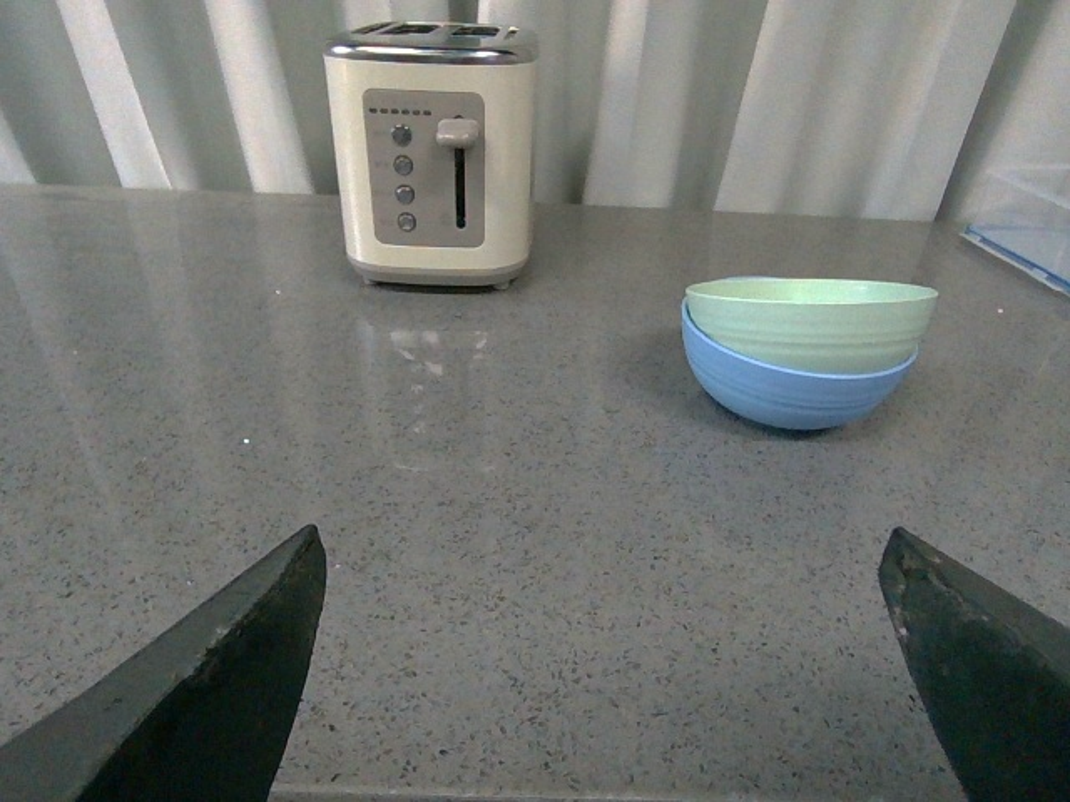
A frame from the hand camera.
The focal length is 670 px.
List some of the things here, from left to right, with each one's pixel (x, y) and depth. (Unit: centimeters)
cream toaster: [432, 124], 46.3 cm
blue bowl: [758, 391], 36.5 cm
light green bowl: [843, 326], 34.0 cm
clear plastic container: [1022, 219], 69.0 cm

